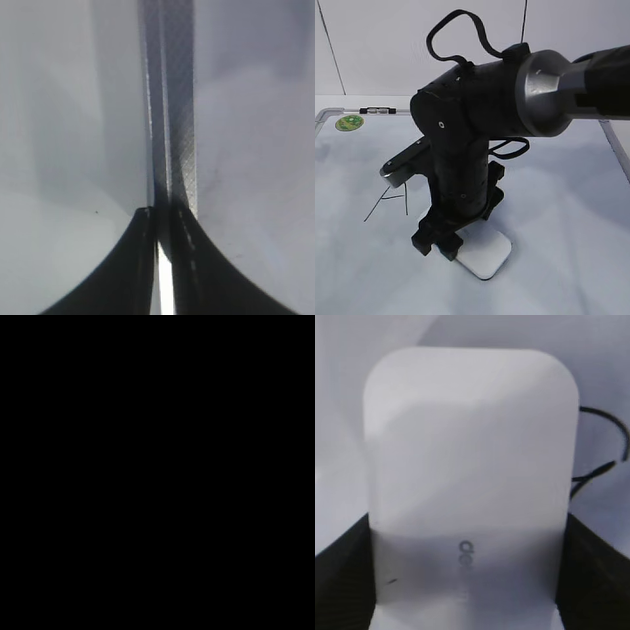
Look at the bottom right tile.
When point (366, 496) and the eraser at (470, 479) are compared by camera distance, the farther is point (366, 496).
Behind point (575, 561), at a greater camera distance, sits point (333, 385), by 39 mm.
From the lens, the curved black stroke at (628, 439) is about 146 mm away.
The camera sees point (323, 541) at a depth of 159 mm.
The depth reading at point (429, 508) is 96 mm.
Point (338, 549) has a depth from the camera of 88 mm.
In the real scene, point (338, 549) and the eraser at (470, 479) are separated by 41 mm, point to point.
